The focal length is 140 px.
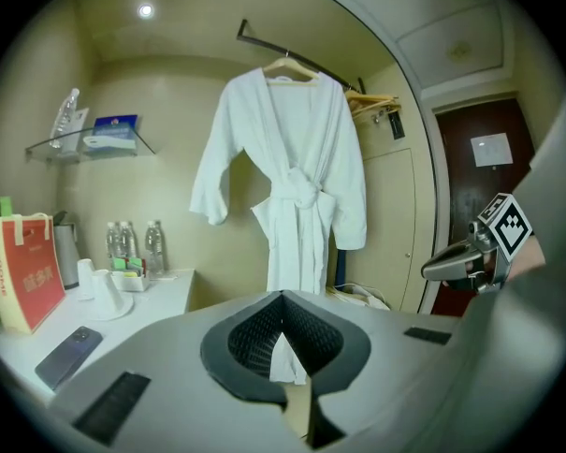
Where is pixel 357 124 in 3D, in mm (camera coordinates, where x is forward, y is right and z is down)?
(743, 497, -666)

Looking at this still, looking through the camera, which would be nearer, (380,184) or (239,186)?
(239,186)

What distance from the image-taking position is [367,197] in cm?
78.2

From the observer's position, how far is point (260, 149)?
39.9 cm

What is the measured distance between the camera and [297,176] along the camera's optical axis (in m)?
0.370

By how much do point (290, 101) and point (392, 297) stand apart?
108.8cm

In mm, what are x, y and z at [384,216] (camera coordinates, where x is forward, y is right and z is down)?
(696, 574, -50)

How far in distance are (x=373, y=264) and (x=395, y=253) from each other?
0.509 feet

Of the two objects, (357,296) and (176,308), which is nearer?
(176,308)

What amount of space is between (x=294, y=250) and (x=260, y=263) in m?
0.354

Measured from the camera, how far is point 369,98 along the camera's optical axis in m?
0.468

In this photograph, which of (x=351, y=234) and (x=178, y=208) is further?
(x=178, y=208)

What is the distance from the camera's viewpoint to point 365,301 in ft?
2.108

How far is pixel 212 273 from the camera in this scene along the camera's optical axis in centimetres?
58.6

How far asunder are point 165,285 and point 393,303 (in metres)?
1.099

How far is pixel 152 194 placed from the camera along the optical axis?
442 millimetres

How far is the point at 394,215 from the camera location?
649 millimetres

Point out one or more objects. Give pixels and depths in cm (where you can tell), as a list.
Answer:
- white bathrobe [284,169]: 38.1 cm
- wooden hanger [290,67]
